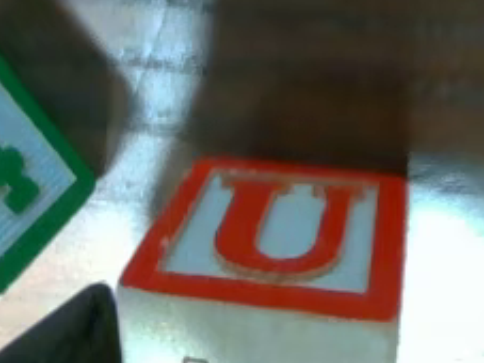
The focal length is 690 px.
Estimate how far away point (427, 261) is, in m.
0.099
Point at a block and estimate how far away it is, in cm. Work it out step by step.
Pixel: (265, 274)
Opposite edges: (121, 313), (397, 330)
Size in pixels = sqrt((397 - 121)**2 + (330 - 313)**2) = 277 px
True size ~ 3.0 cm
Depth = focal length * true size / size in pixels = 690 * 3.0 / 277 = 7.5 cm
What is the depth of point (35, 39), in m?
0.096
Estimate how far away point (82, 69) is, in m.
0.096
